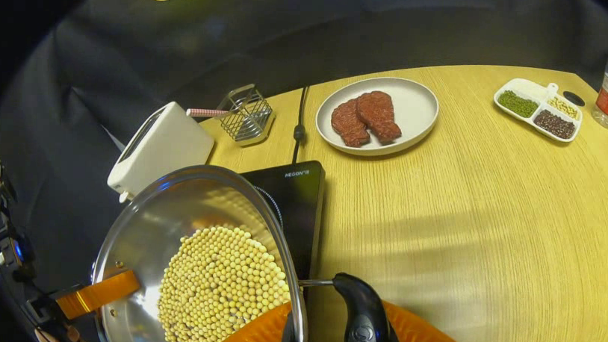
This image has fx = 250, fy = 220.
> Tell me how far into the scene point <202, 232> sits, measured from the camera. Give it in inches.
Point <202, 232> sits about 9.1in away.
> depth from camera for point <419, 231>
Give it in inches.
Depth: 9.6in.
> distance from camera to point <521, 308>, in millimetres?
124mm from the camera.
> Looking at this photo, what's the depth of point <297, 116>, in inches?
Estimated at 19.4in.
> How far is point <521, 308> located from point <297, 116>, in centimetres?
Around 51.6cm.
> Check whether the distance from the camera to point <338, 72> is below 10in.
no
